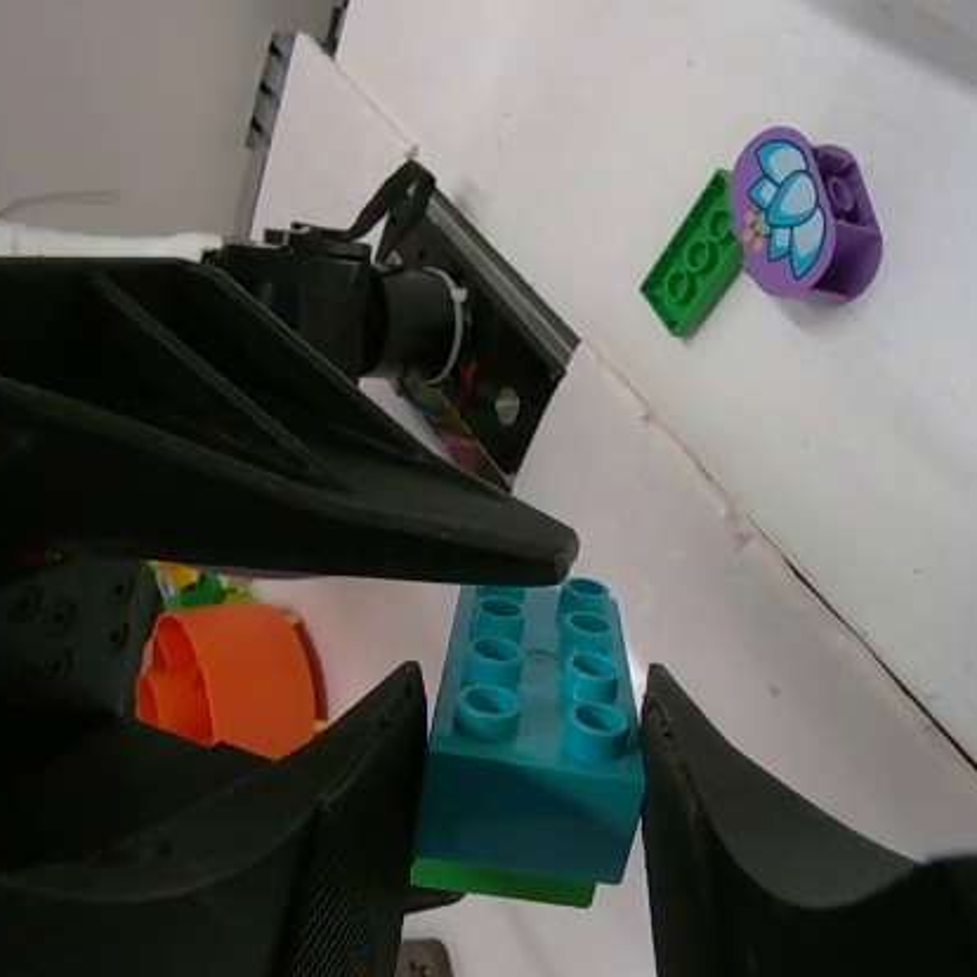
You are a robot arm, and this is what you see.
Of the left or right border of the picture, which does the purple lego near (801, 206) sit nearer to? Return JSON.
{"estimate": "right"}

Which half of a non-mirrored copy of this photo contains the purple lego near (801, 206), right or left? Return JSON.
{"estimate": "right"}

